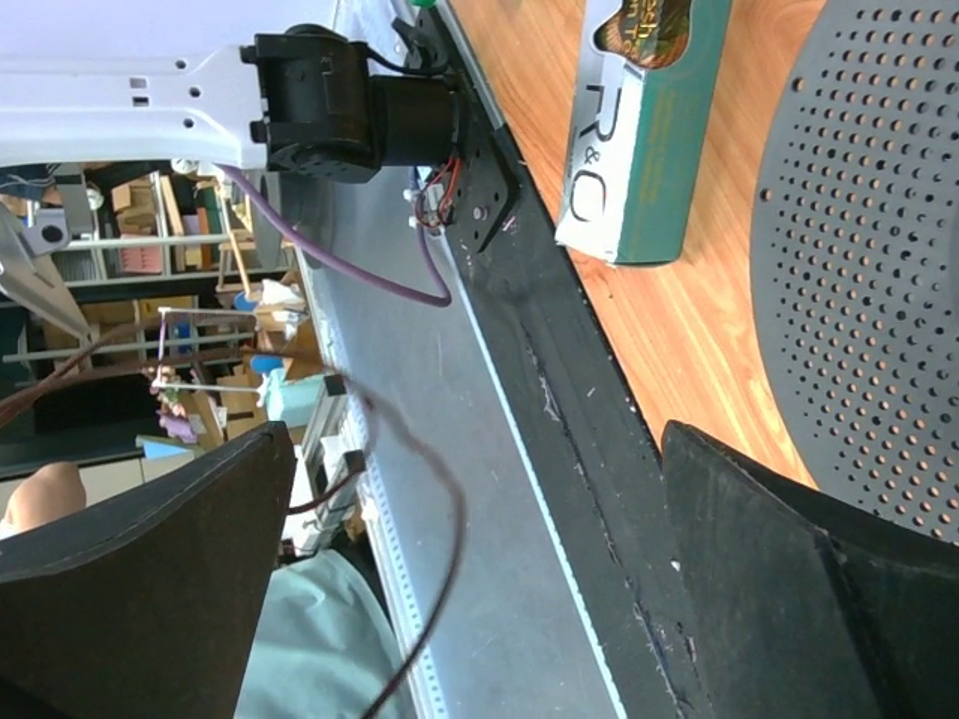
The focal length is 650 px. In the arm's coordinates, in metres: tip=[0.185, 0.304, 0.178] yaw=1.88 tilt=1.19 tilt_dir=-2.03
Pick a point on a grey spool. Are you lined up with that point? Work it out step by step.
Grey spool: pixel (935, 213)
Spot straight below the gripper: (877, 362)
Gap right in the picture: about 0.048 m
Gap up in the picture: about 0.049 m
Picture right, in the arm's axes = (cos(yaw), sin(yaw)) = (cos(1.88), sin(1.88)) = (-0.304, 0.953)
Picture up, in the arm's axes = (-sin(yaw), cos(yaw)) = (-0.953, -0.304)
Move = gap right * picture right + gap up * picture up = 0.048 * (-0.304, 0.953) + 0.049 * (-0.953, -0.304) = (-0.061, 0.031) m
Target = tip + move = (0.185, 0.304) + (-0.061, 0.031) = (0.124, 0.335) m
Length of the move = sqrt((-0.061)^2 + 0.031^2) = 0.068 m
Lined up (within 0.02 m)? 0.068 >= 0.02, so no
